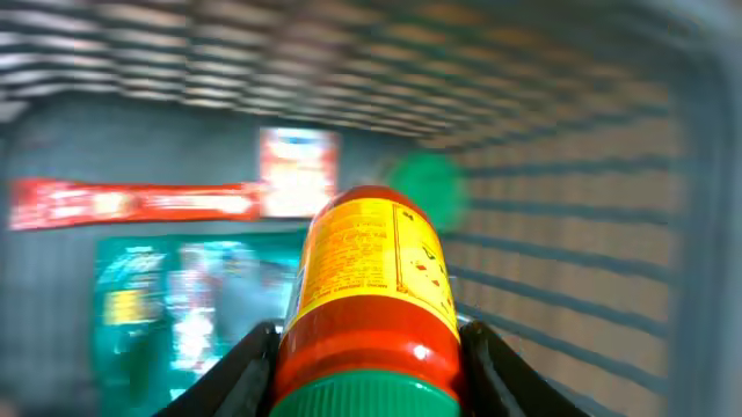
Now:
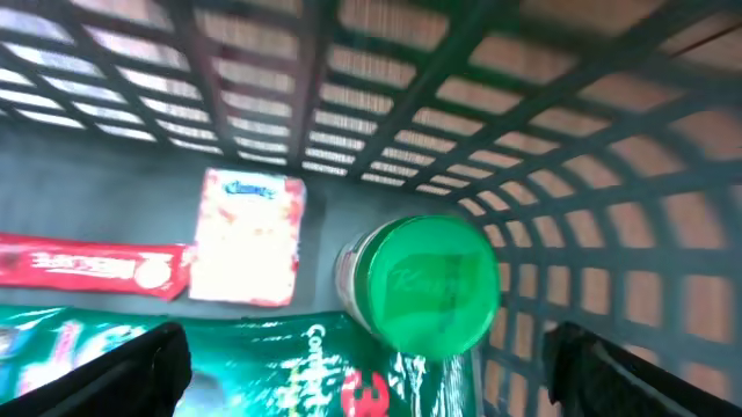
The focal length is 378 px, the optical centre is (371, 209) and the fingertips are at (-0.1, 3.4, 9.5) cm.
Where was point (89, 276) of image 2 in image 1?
[189, 209]
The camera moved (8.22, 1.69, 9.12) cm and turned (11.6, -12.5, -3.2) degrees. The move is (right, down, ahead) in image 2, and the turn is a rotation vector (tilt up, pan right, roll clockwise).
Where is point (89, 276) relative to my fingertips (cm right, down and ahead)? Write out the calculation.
Match in image 1: (189, 209)
Lens distortion: small
Corrected for the turn = (189, 209) rotated by (-11.6, 12.5, 3.2) degrees = (278, 276)
Parallax in x = 278 - 89 = 189 px
Pixels from centre = 278 - 371 = -93 px
Depth = (focal length * move right - pixels from centre * move ahead) / parallax = (378 * 8.22 - (-93) * 9.12) / 189 = (3107.16 - (-848.16)) / 189 = 3955.32 / 189 = 20.9 cm
Right of the camera ~ -15.8 cm
Down from the camera ~ 3.8 cm
Offset = (right, down, depth) - fingertips = (-15.8, 3.8, 20.9) - (-0.1, 3.4, 9.5) = (-15.7, 0.4, 11.4) cm
Would closing now pinch that exact spot? no
